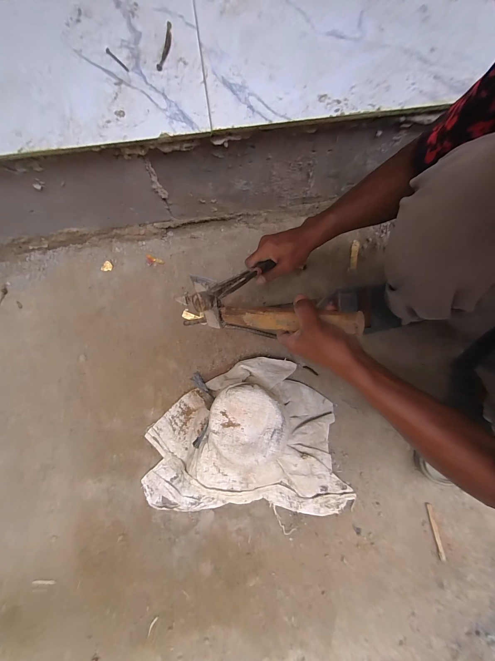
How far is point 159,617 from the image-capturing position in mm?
473

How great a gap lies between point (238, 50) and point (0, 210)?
0.507m

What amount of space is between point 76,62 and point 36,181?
7.48 inches

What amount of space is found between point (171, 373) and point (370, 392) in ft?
1.343

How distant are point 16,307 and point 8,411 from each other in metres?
0.232

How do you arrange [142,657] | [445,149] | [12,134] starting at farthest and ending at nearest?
[142,657]
[12,134]
[445,149]

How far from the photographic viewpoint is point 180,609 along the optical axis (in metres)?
0.477

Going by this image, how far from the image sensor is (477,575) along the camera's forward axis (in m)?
0.490

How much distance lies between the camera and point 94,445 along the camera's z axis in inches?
21.00

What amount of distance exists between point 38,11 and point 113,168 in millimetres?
268

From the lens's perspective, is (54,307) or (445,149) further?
(54,307)

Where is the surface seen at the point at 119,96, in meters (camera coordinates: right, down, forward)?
(-0.192, -0.350, 0.381)

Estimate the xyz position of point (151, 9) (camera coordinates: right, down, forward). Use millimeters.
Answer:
(-154, -516, 410)

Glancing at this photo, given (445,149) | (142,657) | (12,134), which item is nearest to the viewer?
(445,149)

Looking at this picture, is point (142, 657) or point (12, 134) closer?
point (12, 134)

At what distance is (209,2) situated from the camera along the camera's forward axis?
421 millimetres

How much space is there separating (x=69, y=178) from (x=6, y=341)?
39.9 centimetres

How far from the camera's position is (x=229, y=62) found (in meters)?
0.393

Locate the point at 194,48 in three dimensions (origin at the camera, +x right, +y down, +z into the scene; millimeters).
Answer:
(-82, -440, 398)

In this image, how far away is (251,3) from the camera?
417mm

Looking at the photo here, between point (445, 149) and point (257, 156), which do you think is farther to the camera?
point (257, 156)

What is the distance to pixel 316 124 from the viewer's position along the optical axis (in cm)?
39.2

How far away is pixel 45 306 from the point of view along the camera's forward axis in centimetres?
58.4
